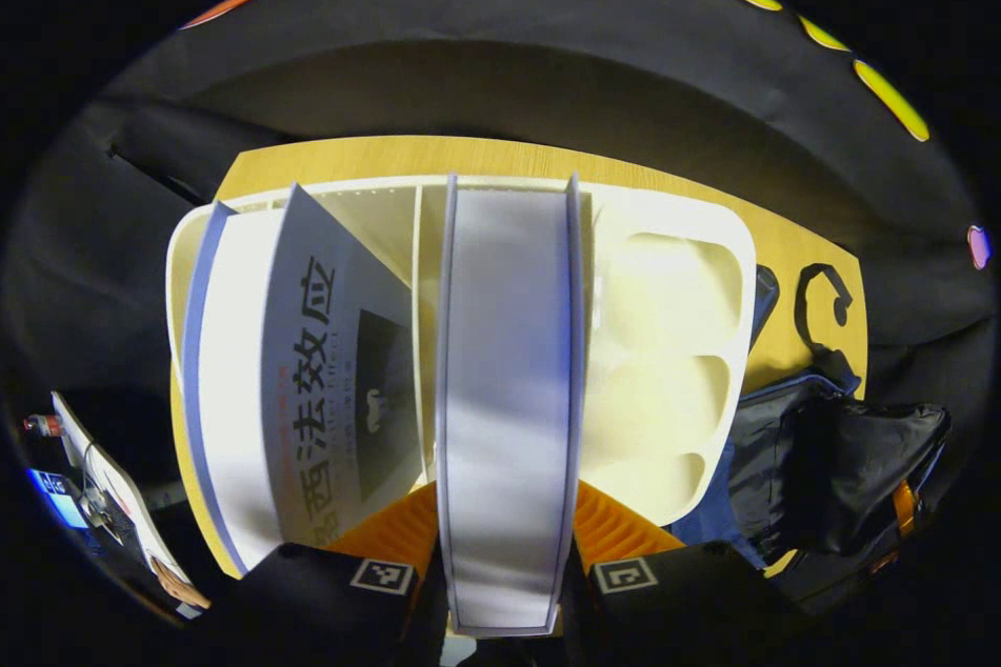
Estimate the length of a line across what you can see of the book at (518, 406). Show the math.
Actual size ≈ 4.1 cm
Edges: (435, 403), (582, 409)
Apparent size = √((582 - 435)² + (409 - 403)²) = 147 px
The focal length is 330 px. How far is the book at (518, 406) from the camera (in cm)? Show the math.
Distance from the camera = focal length · actual size / apparent size = 330 · 4.1 / 147 = 9.2 cm
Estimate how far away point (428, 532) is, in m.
0.092
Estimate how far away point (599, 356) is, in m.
0.139
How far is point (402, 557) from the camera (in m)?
0.075
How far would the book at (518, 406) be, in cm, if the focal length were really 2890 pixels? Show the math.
Distance from the camera = focal length · actual size / apparent size = 2890 · 4.1 / 147 = 80.6 cm
